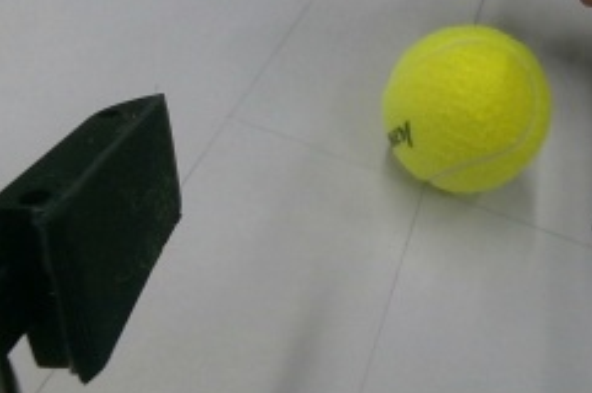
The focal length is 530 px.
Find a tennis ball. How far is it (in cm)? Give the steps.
Position in the image: (465, 104)
Endpoints: (466, 25), (466, 192)
Apparent size = 192 - 25 = 167 px
Actual size: about 6.3 cm
Depth = focal length * actual size / apparent size = 530 * 6.3 / 167 = 20.0 cm
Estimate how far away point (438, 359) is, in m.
0.181
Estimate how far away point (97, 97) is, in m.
0.233
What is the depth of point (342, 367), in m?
0.174
